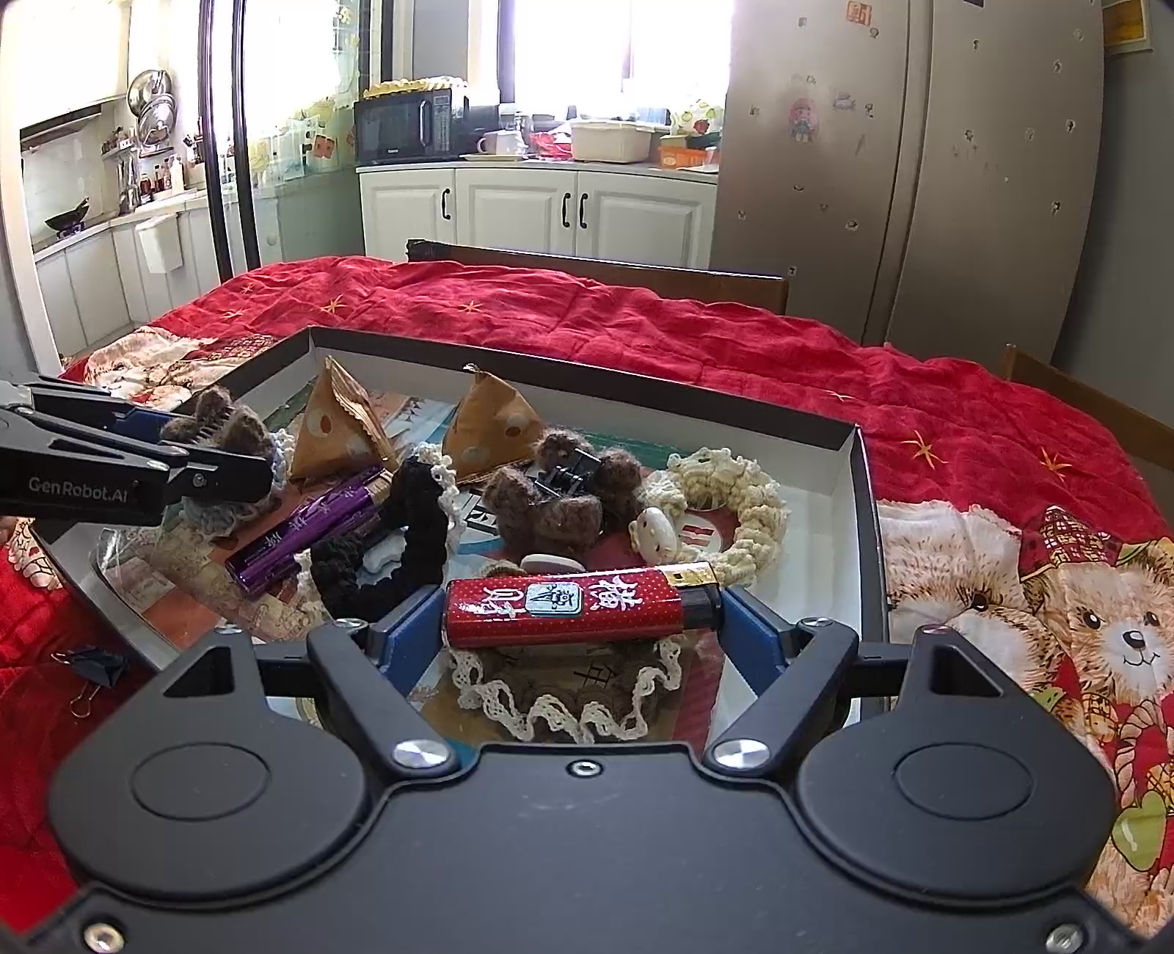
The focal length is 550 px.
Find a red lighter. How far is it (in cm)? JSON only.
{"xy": [650, 601], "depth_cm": 13.7}
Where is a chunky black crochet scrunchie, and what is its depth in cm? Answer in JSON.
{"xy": [413, 501], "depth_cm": 17.8}
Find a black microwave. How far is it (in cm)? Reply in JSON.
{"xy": [397, 127], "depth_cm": 162.2}
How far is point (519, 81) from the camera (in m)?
1.813
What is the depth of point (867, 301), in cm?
108.9
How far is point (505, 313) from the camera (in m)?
0.413
